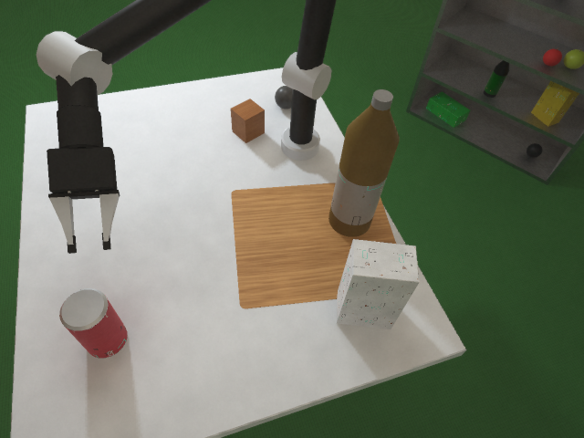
The real-world distance between the can seen at [93, 322] and the point at [327, 67] is approximately 60 cm.
The camera sees the block seen at [247, 120] at a depth of 96 cm.
Between the can seen at [93, 322] and the ball seen at [284, 97], the lens is nearest to the can.
